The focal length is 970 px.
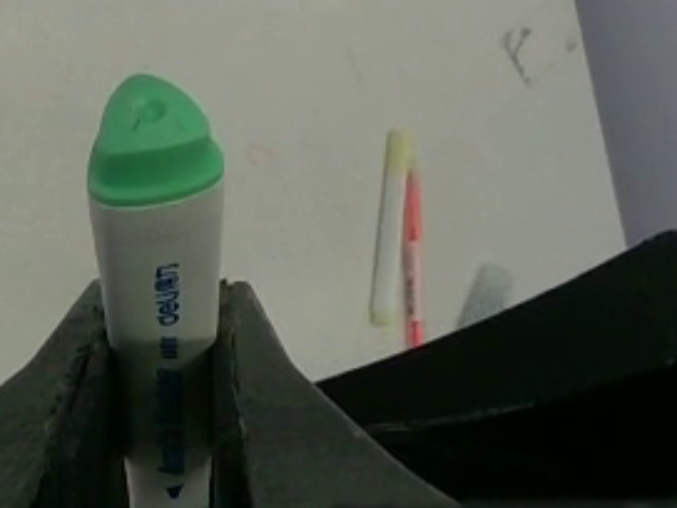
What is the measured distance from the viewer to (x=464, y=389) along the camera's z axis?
0.158m

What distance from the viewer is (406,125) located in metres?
0.631

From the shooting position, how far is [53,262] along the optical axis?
1.478 ft

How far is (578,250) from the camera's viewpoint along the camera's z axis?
0.740m

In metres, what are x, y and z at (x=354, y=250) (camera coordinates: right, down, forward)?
(0.008, -0.003, 0.585)

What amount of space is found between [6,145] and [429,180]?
29.1cm

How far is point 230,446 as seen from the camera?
0.088 m

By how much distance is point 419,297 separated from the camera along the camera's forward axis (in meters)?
0.615

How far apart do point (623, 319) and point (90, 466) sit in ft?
0.281

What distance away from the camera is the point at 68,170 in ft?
1.512

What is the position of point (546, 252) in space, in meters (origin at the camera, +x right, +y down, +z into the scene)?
(0.146, -0.003, 0.712)

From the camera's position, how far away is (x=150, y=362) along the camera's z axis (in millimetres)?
115

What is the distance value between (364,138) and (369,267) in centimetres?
8.0

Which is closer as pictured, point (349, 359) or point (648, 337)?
point (648, 337)

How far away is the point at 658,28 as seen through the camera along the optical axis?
2.650ft

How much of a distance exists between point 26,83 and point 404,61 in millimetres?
274

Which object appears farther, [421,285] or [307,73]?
[421,285]

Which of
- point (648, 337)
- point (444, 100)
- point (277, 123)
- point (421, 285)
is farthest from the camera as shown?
point (444, 100)

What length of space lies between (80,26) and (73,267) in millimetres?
123

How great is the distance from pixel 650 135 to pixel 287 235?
40.7 centimetres

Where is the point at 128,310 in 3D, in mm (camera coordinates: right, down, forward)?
(-23, 6, 107)

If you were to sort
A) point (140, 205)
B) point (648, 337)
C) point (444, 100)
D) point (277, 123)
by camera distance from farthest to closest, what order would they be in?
point (444, 100) → point (277, 123) → point (648, 337) → point (140, 205)
